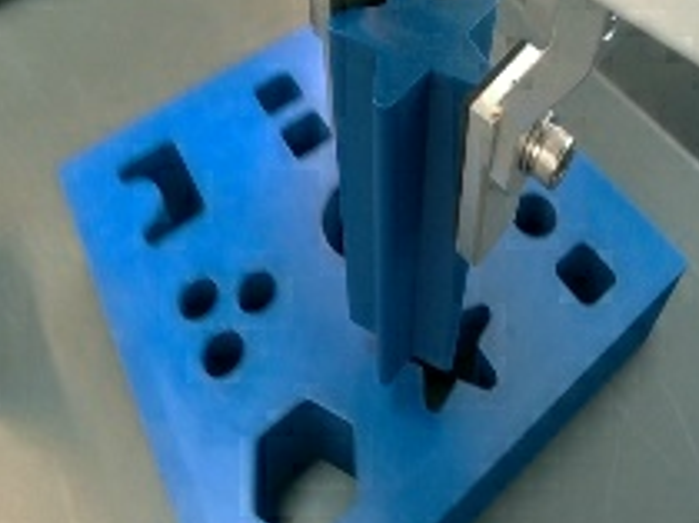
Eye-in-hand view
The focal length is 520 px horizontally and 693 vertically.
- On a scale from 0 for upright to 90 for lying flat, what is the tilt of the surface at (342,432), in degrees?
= 2
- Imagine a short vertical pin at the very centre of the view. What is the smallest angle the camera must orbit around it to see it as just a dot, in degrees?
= 38
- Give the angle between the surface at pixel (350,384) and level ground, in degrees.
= 1
